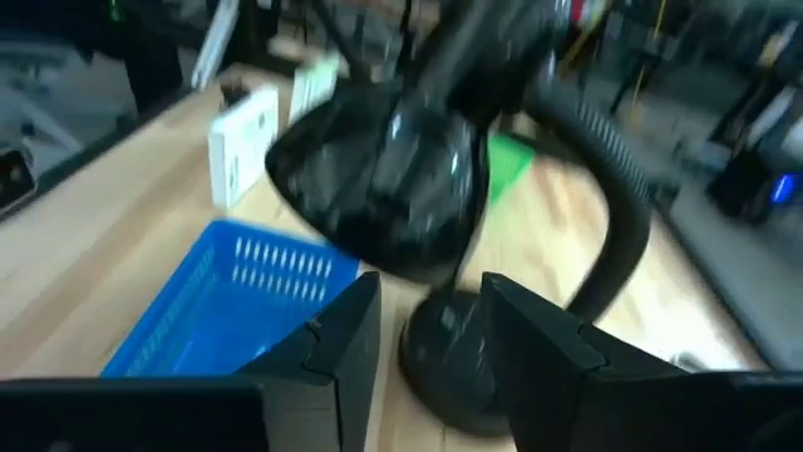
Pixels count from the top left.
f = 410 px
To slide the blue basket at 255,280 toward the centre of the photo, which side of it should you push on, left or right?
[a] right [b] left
b
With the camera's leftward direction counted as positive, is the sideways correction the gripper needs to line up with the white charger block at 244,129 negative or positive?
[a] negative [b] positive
b
